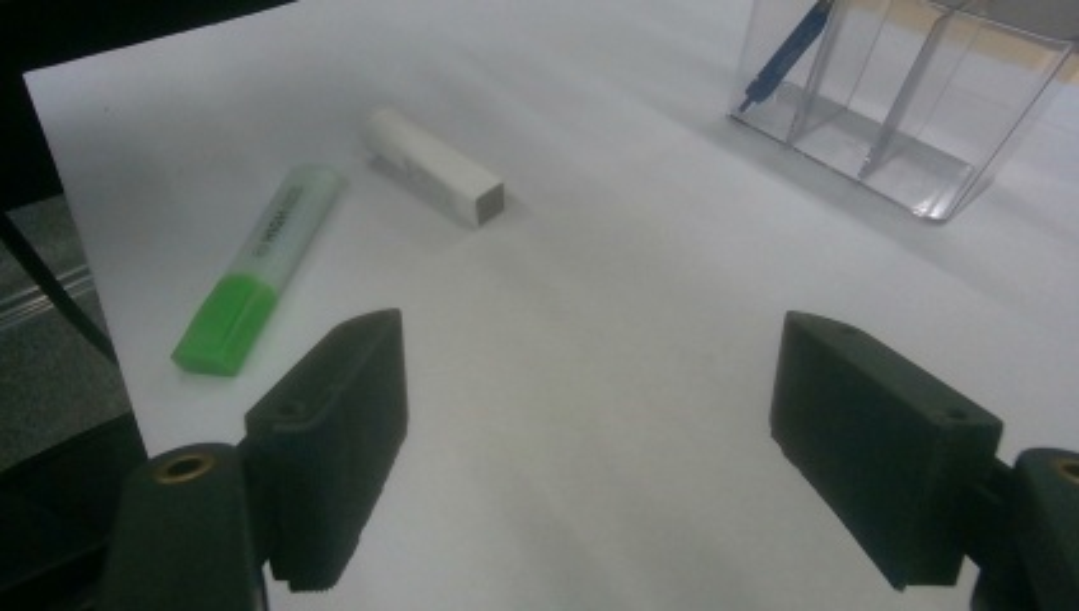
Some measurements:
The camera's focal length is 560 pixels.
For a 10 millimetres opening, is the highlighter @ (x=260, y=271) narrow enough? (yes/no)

no

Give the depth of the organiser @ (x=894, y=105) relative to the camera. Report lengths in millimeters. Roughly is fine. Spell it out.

two hundred forty-one millimetres

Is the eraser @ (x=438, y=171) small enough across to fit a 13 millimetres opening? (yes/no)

no

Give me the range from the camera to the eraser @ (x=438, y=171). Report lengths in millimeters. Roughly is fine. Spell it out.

two hundred sixty-one millimetres

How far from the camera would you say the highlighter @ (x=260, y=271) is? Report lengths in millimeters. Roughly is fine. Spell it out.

two hundred thirty-six millimetres

